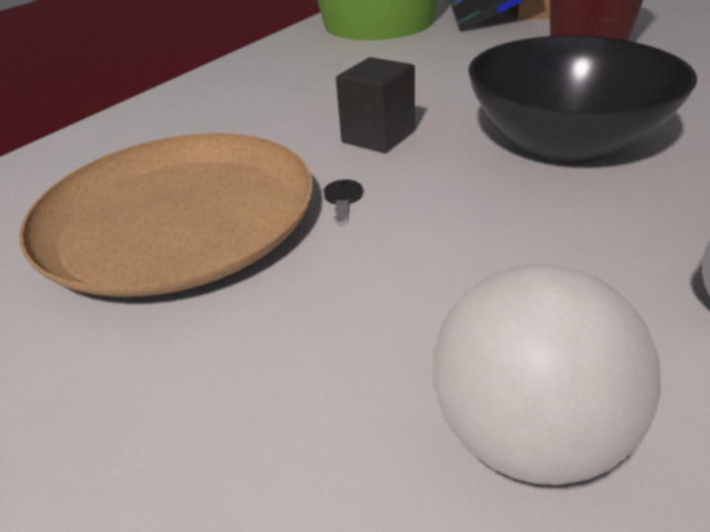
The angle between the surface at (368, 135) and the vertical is 0°.
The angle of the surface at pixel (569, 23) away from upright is 8°.
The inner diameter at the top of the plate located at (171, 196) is 15.0 centimeters.
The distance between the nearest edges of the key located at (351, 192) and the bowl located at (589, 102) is 8.4 centimeters.
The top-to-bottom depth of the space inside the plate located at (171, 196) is 1.4 centimeters.
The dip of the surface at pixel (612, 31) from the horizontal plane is 82°.
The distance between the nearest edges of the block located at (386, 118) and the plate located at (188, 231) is 4.7 centimeters.
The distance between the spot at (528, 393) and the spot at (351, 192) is 19.9 centimeters.
